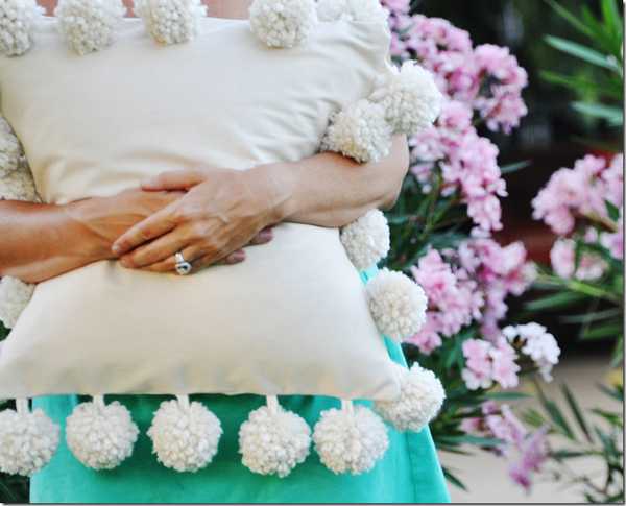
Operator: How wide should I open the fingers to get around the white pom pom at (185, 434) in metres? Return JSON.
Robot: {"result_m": 0.07}
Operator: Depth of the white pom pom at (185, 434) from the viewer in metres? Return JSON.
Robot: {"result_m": 1.21}
